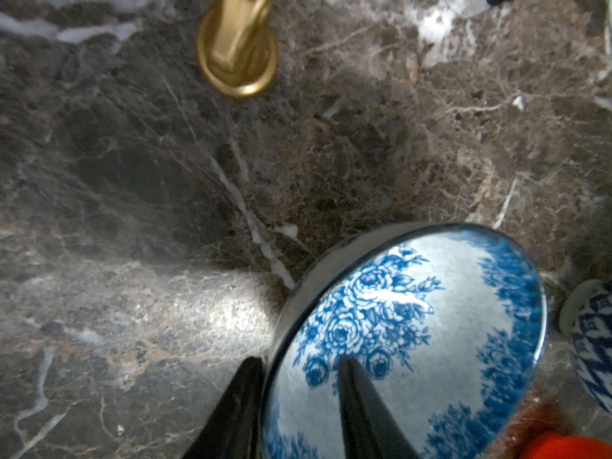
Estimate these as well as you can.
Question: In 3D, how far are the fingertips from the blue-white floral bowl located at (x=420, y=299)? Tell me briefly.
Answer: The blue-white floral bowl located at (x=420, y=299) lies roughly 7 centimeters from the fingertips.

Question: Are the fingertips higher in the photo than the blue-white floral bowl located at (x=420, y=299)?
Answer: No.

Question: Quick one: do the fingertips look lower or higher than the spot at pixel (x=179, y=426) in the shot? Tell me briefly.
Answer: The fingertips are higher in the shot.

